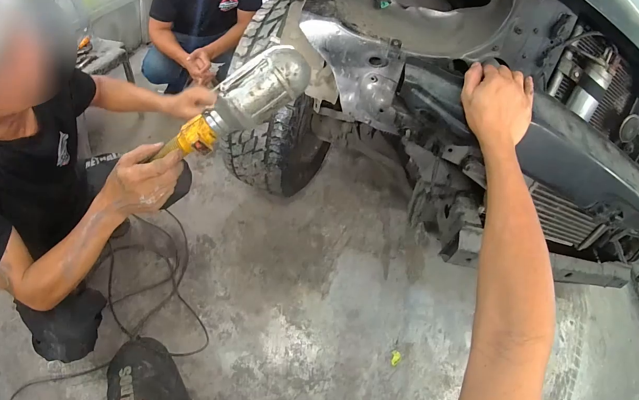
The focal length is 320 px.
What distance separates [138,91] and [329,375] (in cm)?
88.9

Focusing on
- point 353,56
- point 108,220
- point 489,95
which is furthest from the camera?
point 353,56

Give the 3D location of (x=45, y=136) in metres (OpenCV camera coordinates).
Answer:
(-0.486, -0.113, 0.410)

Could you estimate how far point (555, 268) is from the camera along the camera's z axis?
541 mm

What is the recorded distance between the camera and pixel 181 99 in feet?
2.102

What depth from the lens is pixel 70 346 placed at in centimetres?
38.4

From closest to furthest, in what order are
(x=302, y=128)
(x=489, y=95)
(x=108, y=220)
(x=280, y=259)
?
(x=489, y=95) → (x=108, y=220) → (x=302, y=128) → (x=280, y=259)

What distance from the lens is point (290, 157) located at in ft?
2.844

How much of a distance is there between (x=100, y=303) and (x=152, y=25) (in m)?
1.020

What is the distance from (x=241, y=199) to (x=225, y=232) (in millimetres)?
161

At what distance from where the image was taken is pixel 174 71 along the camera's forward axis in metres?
1.118

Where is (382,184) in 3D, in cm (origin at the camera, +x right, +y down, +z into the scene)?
(26.7, -6.4, 135.1)

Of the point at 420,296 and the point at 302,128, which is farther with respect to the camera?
the point at 420,296

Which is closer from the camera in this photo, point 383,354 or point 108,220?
point 108,220

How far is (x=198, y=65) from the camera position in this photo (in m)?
0.993

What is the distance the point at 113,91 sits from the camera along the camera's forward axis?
2.058ft

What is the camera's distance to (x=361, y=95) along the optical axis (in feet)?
1.916

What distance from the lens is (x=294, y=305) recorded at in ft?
3.019

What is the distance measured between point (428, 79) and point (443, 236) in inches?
13.03

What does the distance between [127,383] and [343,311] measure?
0.656 meters

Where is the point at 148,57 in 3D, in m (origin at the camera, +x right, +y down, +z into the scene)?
(-0.666, -0.572, 1.055)

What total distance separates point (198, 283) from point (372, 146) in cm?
72.2
